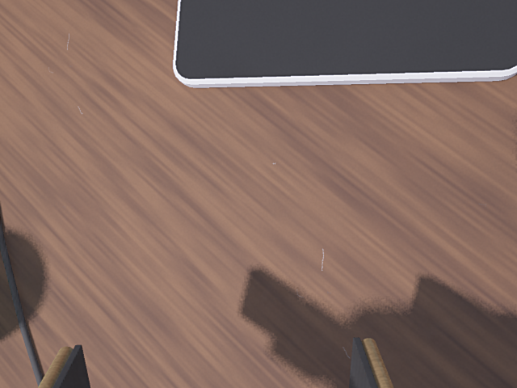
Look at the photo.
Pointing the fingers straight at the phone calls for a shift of 5.2 centimeters right and 8.6 centimeters up.
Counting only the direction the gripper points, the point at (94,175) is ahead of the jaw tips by 12.0 centimeters.
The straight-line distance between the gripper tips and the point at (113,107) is 15.7 centimeters.
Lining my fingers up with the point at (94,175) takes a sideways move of 7.3 centimeters left.
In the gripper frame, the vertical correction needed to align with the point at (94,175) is 1.9 centimeters up.
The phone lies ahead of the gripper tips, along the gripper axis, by 10.5 centimeters.
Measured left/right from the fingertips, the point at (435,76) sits 8.8 centimeters right.
